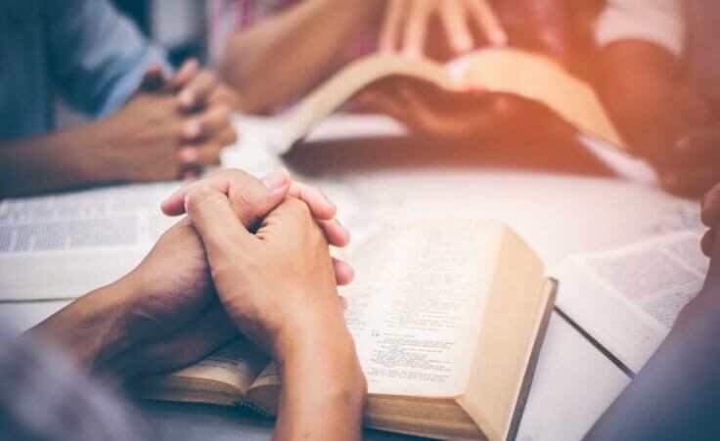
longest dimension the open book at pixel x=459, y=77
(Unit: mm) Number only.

280

